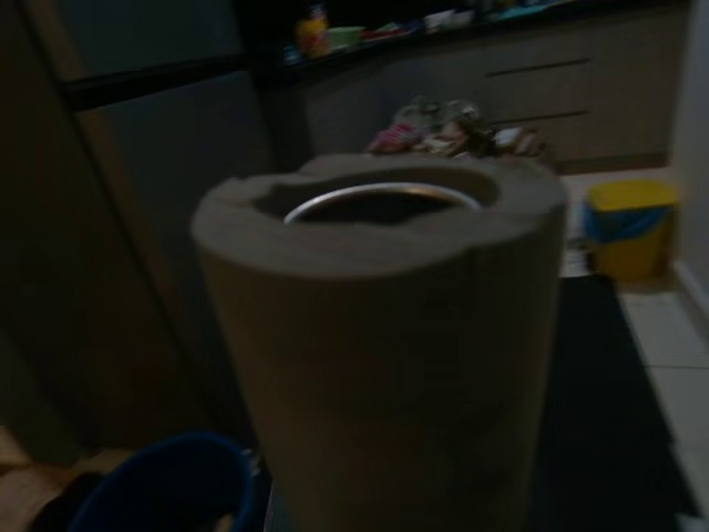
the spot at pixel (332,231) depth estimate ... 7.0cm
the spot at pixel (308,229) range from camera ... 7.0cm
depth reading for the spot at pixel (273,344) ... 6.9cm
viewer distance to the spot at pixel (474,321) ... 6.4cm
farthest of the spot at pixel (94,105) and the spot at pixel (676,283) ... The spot at pixel (676,283)
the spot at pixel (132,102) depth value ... 72.5cm
